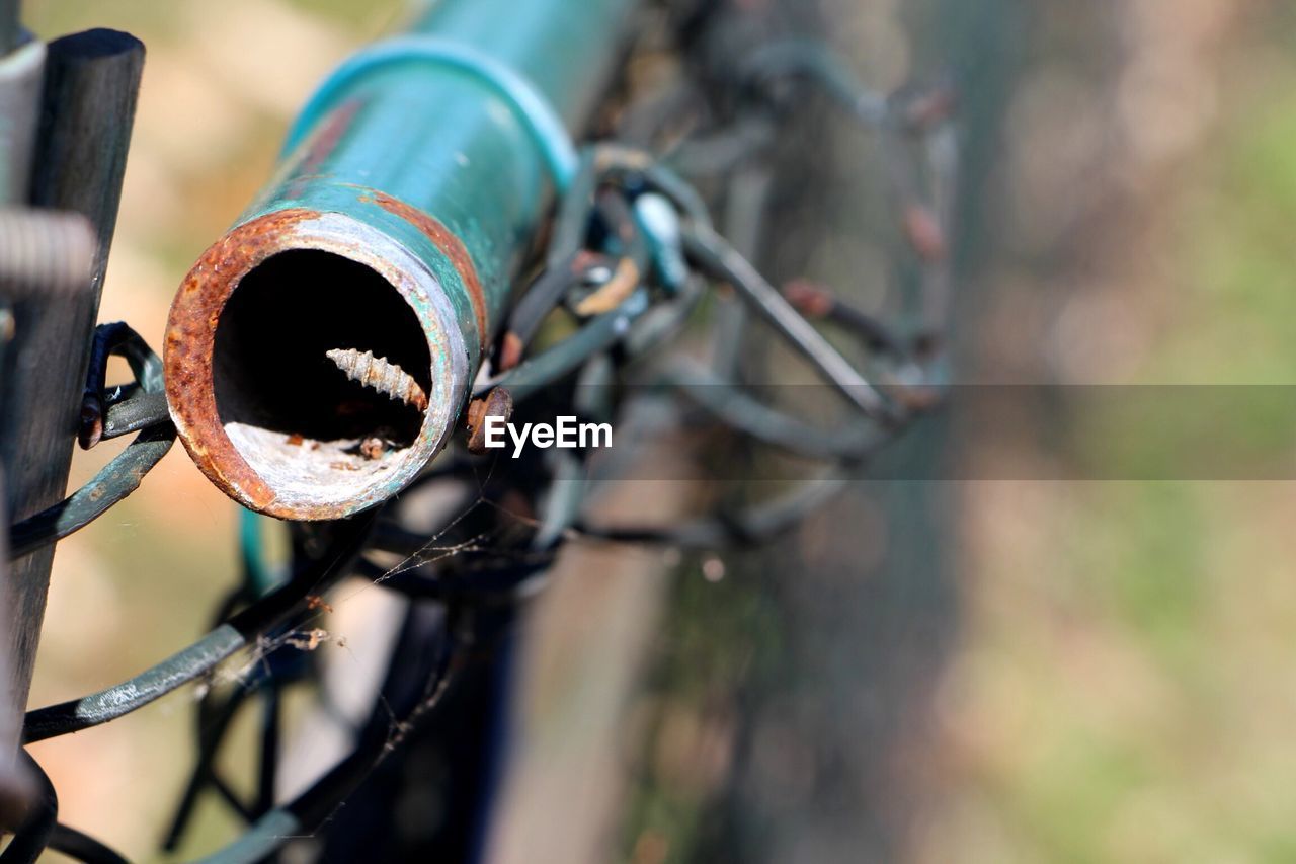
the pipe opening depth:
0.261 m.
the corroded metal rim width (real):
0.039 m.
gripper opening for the pipe opening:
0.035 m.
